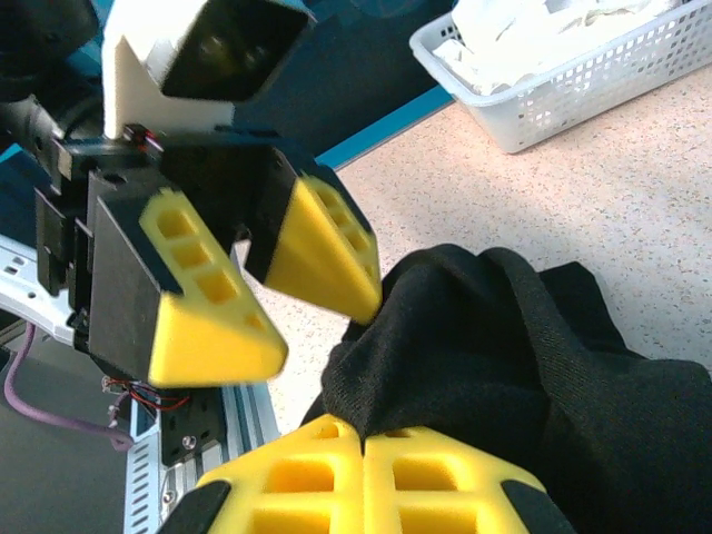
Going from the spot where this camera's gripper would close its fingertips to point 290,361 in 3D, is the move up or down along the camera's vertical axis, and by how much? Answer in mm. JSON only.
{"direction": "down", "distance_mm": 60}

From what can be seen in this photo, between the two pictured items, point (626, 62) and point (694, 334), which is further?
point (626, 62)

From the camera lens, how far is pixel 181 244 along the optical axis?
0.411ft

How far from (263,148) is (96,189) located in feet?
0.240

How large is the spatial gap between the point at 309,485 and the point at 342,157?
0.662m

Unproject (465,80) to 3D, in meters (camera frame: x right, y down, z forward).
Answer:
(0.133, -0.236, 0.535)

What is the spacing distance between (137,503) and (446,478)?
45.8cm

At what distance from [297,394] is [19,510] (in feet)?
1.126

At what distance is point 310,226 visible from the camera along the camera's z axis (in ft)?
0.592

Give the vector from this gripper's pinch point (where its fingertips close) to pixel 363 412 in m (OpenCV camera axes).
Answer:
(0.000, -0.009, -0.015)

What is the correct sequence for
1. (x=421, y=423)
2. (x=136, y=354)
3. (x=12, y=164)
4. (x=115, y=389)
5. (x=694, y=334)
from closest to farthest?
(x=421, y=423), (x=136, y=354), (x=694, y=334), (x=115, y=389), (x=12, y=164)

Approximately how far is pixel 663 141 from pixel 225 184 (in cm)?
47.5

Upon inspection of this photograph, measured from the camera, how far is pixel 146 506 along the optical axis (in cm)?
41.2

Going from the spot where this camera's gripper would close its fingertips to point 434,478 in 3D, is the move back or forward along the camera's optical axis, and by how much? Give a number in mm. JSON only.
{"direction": "back", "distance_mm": 21}

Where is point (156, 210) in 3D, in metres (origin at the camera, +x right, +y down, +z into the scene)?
(-0.059, -0.018, 0.126)

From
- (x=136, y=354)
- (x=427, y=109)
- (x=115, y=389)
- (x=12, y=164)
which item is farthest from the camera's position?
(x=427, y=109)

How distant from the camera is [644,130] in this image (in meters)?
0.473

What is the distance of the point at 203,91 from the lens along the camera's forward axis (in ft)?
0.482

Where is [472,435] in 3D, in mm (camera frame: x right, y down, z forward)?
(21, 31, 81)

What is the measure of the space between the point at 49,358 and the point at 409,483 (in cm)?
74.0

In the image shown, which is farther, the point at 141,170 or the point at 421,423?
the point at 141,170

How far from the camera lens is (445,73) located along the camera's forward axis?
505mm

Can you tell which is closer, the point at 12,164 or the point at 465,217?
the point at 465,217

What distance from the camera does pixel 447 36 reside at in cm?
61.0

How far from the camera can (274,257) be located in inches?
7.78

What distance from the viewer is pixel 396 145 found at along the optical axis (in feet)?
2.105

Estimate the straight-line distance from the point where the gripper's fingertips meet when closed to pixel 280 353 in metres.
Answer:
0.042
